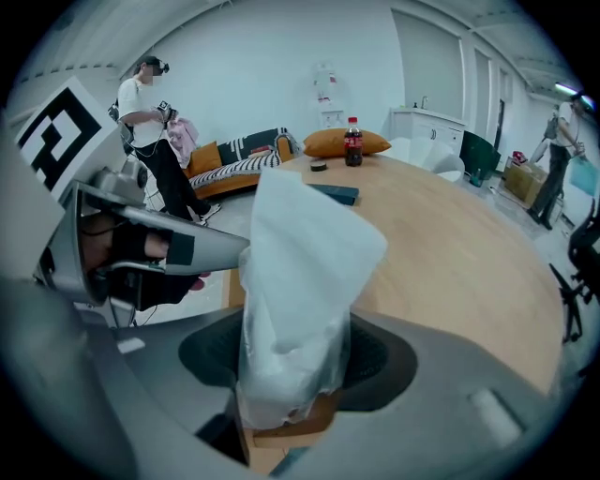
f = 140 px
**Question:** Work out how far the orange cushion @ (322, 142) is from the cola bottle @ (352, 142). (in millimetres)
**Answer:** 166

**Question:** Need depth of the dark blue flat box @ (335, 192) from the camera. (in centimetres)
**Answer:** 26.6

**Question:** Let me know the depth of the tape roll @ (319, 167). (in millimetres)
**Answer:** 435

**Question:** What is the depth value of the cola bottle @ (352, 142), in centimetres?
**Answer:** 37.6

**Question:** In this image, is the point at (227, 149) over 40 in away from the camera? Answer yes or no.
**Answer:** Yes

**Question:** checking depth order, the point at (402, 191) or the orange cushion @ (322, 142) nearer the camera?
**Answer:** point at (402, 191)

